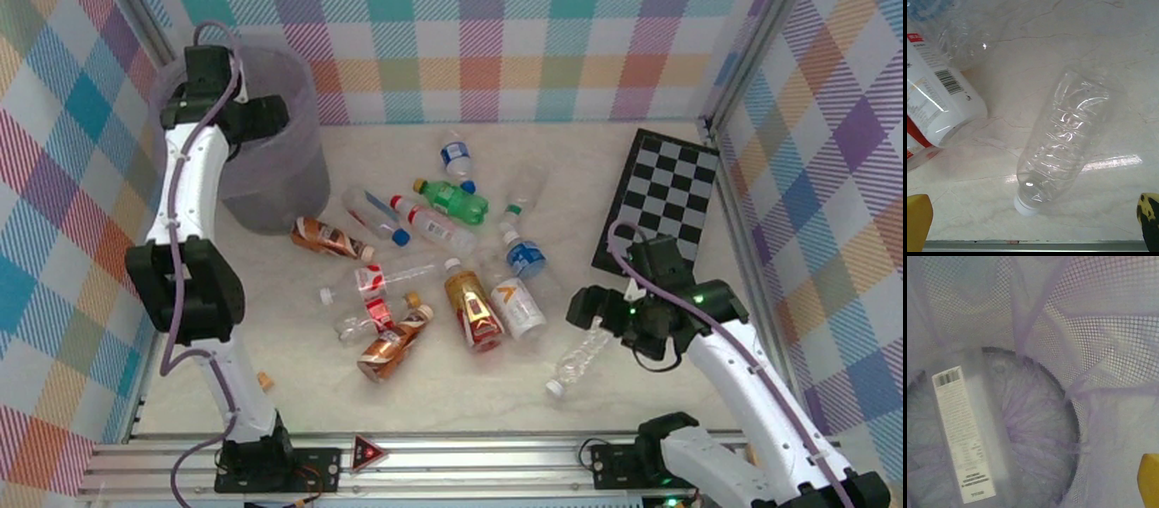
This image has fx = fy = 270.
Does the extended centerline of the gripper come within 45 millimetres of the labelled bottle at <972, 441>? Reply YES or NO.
NO
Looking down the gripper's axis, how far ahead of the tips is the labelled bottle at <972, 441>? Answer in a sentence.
The along-axis distance from the fingertips to the labelled bottle at <972, 441> works out to 128 millimetres.
